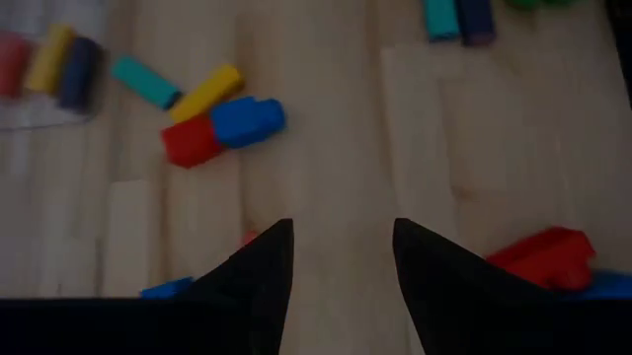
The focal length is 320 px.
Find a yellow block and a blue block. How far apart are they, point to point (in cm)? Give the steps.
Yellow block: at (224, 80), depth ~ 29.7 cm
Blue block: at (247, 118), depth ~ 27.1 cm
Offset across the image ~ 4.9 cm
Depth offset = 29.7 - 27.1 = 2.6 cm
Total distance = sqrt(offset across the image**2 + depth offset**2) = sqrt(4.9**2 + 2.6**2) = 5.5 cm
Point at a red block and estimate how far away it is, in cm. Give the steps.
Pixel: (192, 144)
Edge pixels: (167, 153), (214, 132)
Size in pixels = sqrt((214 - 167)**2 + (153 - 132)**2) = 51 px
Real size ~ 4.5 cm
Depth = focal length * real size / size in pixels = 320 * 4.5 / 51 = 28.2 cm
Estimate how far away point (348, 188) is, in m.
0.282
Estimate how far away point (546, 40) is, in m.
0.279
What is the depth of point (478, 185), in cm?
26.8
